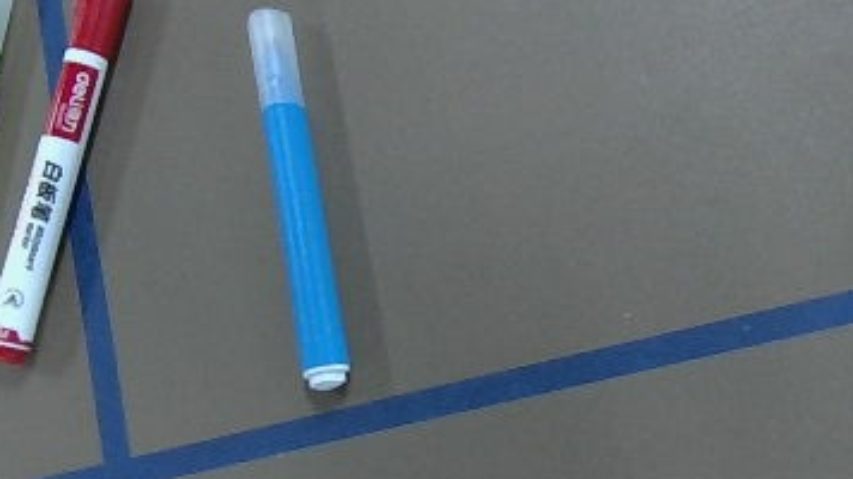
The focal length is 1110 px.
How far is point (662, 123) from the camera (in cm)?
36.1
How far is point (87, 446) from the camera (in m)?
0.38
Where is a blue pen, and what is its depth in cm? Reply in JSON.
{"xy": [288, 142], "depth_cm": 37.2}
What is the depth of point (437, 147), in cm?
37.4
